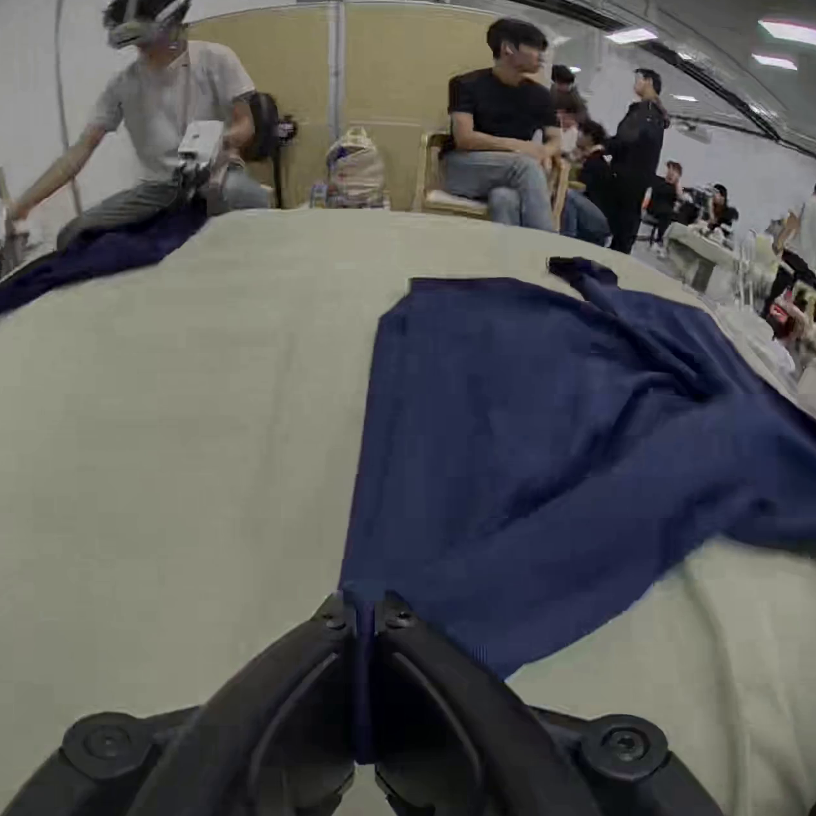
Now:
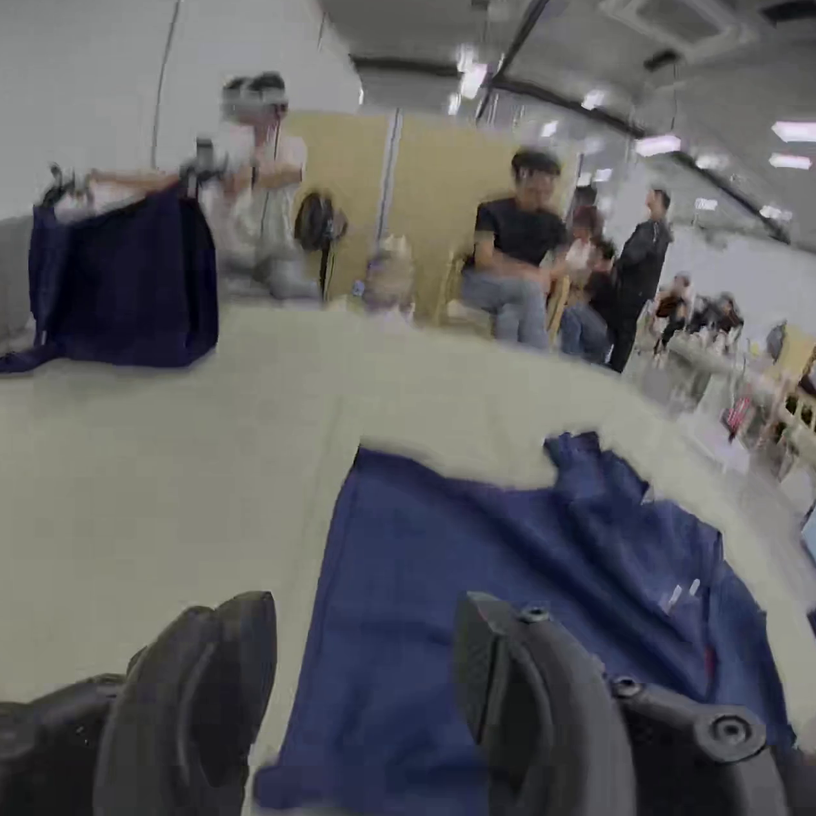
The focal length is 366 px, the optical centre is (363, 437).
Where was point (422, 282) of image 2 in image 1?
[394, 177]
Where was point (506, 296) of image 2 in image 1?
[497, 179]
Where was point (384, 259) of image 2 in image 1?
[346, 155]
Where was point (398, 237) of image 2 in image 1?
[359, 131]
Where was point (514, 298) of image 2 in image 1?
[508, 179]
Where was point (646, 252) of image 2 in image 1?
[641, 133]
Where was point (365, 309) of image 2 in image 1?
[332, 214]
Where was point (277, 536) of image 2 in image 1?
[189, 617]
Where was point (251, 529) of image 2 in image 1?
[142, 605]
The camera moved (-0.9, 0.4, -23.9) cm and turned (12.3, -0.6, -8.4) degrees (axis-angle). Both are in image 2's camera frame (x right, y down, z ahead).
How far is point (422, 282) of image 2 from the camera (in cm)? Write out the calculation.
Match in image 1: (394, 177)
Lens distortion: too large to triangulate
Depth ≈ 196.3 cm
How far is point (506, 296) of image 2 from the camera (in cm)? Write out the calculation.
Match in image 1: (497, 179)
Lens distortion: too large to triangulate
Depth ≈ 139.3 cm
